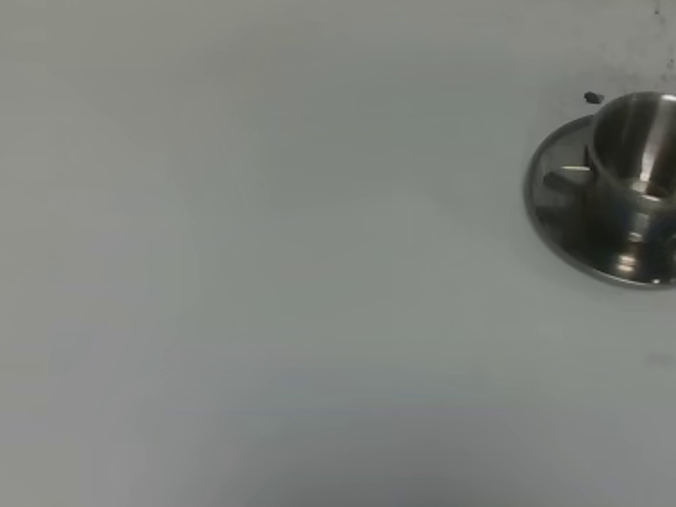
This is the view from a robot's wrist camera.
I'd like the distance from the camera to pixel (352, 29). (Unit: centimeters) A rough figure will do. 52
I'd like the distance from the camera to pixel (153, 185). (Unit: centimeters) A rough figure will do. 46
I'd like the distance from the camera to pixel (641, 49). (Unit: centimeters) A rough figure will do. 51
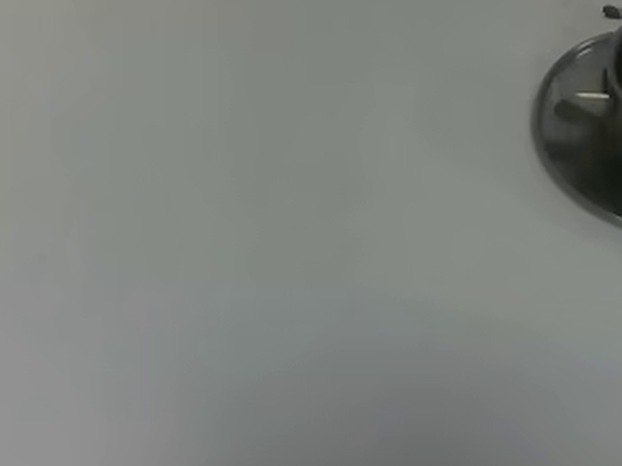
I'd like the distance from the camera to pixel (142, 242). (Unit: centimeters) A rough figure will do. 43
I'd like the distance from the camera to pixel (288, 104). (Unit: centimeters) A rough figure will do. 46
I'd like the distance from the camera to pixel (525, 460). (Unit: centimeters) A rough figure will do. 38
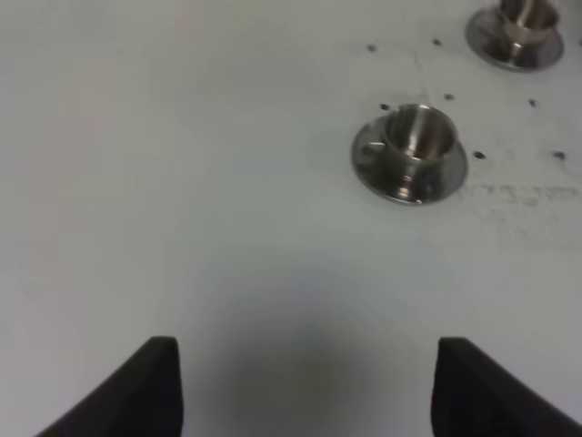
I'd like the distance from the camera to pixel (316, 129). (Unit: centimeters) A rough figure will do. 47
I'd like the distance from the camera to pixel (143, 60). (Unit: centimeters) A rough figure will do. 51
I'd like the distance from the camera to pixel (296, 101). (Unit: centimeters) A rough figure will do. 49
